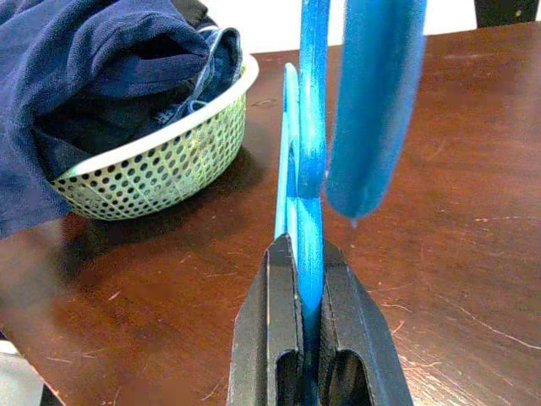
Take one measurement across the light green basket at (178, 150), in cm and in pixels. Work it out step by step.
True span ≈ 16.3 cm
Edges: (80, 214), (244, 108)
Apparent span = sqrt((244 - 80)^2 + (214 - 108)^2) = 195 px
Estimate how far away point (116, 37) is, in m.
0.191
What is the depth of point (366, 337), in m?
0.067
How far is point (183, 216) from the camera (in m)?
0.308
